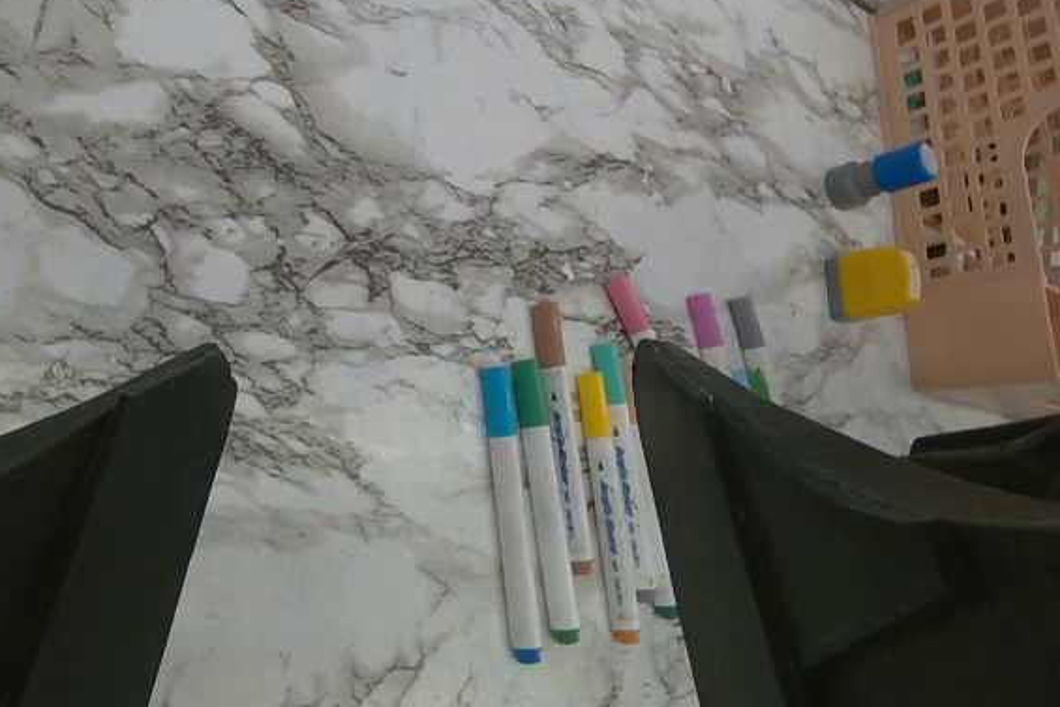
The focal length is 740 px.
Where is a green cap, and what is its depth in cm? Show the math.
Position in the image: (528, 379)
Edges: (525, 361), (535, 426)
Size in pixels = sqrt((535 - 525)^2 + (426 - 361)^2) = 66 px
Real size ≈ 2.9 cm
Depth = focal length * real size / size in pixels = 740 * 2.9 / 66 = 32.5 cm
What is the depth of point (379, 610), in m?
0.279
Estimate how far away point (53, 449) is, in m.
0.089
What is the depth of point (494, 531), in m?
0.313
